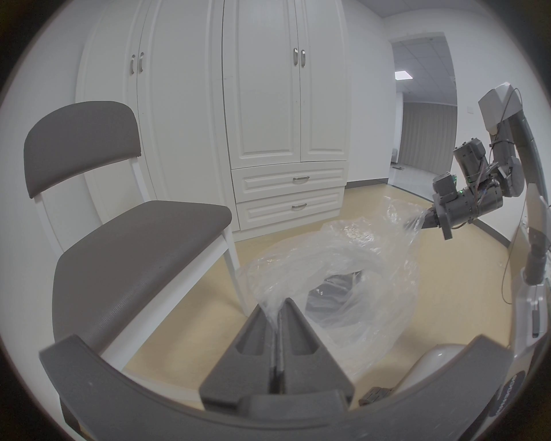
Prompt: Can you tell me whether the surface at <189, 187> or the surface at <328, 151> is closer to the camera? Reply in plain English.
Response: The surface at <189, 187>, I think.

Prompt: The surface at <229, 139> and the surface at <257, 161>: which one is nearer to the camera? Reply in plain English.
Response: It looks like the surface at <229, 139> is nearer.

Prompt: How far from the camera would you say the surface at <269, 170> is? Reply in plain English.
Response: Somewhere near 0.772 meters.

